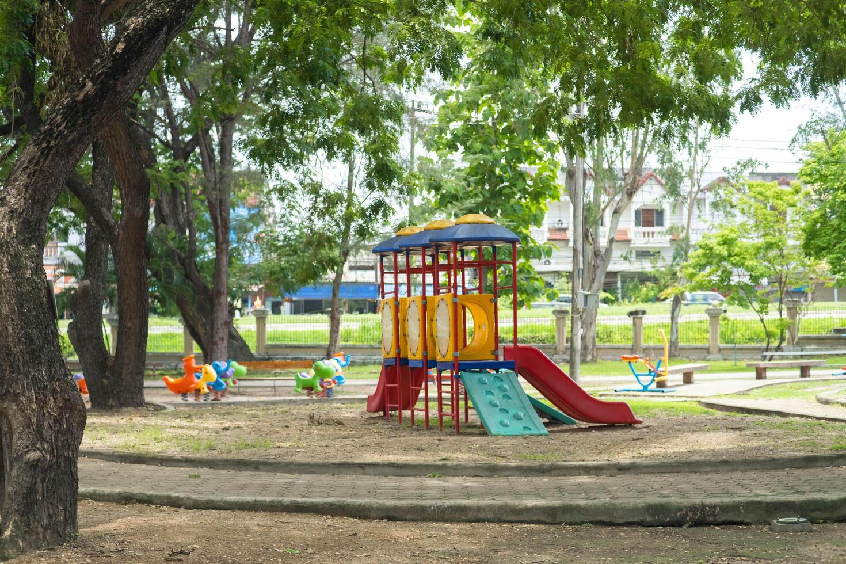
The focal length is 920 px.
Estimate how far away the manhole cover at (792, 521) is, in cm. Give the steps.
Edge pixels: (774, 521), (808, 520)
True size ≈ 25.0 cm
Size in pixels = sqrt((808 - 774)^2 + (521 - 520)^2) = 34 px
Depth = focal length * true size / size in pixels = 920 * 25.0 / 34 = 676.5 cm
